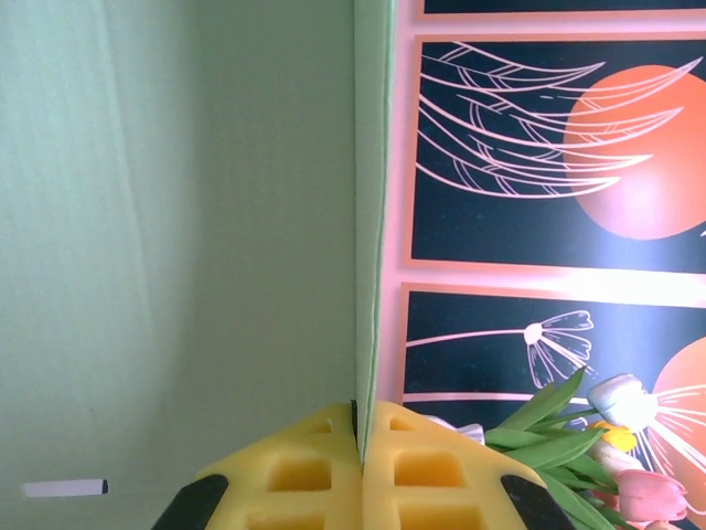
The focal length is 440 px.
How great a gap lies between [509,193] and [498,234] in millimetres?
57

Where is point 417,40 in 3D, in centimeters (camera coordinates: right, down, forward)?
(9.1, -32.3, 61.0)

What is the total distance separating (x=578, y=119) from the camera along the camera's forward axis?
0.58 metres

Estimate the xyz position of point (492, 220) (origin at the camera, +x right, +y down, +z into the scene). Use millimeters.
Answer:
(188, -66, 585)

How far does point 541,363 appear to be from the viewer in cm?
56.6

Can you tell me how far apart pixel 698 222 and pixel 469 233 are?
0.942ft

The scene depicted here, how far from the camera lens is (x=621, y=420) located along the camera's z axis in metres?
0.34

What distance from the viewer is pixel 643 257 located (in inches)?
21.92

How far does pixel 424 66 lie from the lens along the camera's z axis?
1.992ft

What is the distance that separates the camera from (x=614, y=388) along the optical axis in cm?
34.9

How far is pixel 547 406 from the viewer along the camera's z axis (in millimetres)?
374

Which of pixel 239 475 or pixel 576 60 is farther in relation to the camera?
pixel 576 60

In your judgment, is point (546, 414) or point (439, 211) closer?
point (546, 414)

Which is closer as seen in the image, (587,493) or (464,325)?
(587,493)

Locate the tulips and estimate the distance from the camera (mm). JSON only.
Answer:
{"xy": [609, 438], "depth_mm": 384}

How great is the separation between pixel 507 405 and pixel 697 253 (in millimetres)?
309

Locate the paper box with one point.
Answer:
[177,221]

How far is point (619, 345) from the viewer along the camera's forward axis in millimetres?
554

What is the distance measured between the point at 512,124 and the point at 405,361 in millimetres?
352
